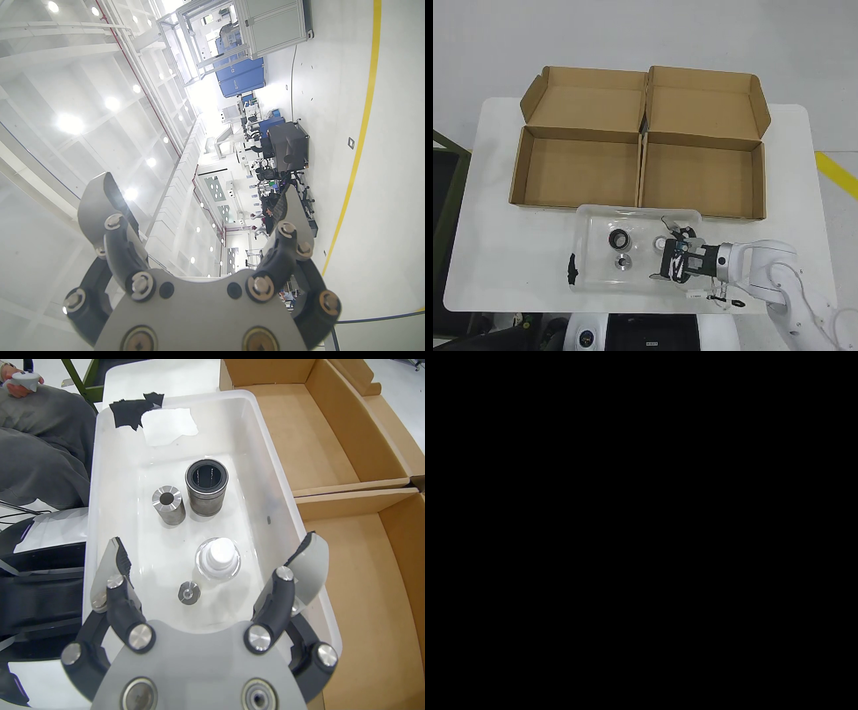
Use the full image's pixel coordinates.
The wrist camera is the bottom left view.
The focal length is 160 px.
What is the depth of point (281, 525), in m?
0.166
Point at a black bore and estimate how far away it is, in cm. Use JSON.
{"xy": [207, 489], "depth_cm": 18.6}
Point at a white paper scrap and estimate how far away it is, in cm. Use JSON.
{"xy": [169, 427], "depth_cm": 22.2}
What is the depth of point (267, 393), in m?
0.334
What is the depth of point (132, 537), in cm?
23.6
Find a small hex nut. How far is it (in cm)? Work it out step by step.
Position in the image: (189, 593)
Opposite edges: (179, 588), (198, 597)
Size in the image = sqrt((198 - 179)^2 + (597 - 588)^2) = 21 px
Real size: about 2.3 cm
Distance from the camera = focal length * real size / size in the image = 160 * 2.3 / 21 = 17.5 cm
